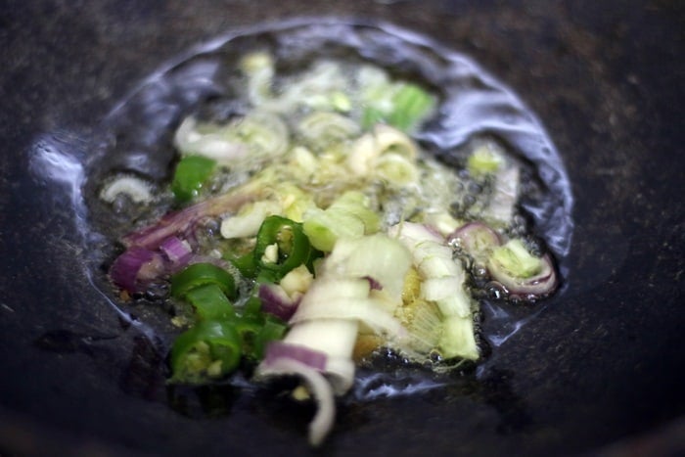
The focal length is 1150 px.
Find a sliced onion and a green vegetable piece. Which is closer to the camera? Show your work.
Sliced onion: at (185, 220), depth: about 28.1 cm
Green vegetable piece: at (205, 352), depth: about 25.2 cm
Compare the depths: 25.2 < 28.1
Closer: green vegetable piece
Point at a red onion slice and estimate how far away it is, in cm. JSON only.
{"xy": [295, 354], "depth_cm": 24.4}
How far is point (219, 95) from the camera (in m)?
0.326
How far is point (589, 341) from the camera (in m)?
0.262
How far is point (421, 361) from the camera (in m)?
0.258
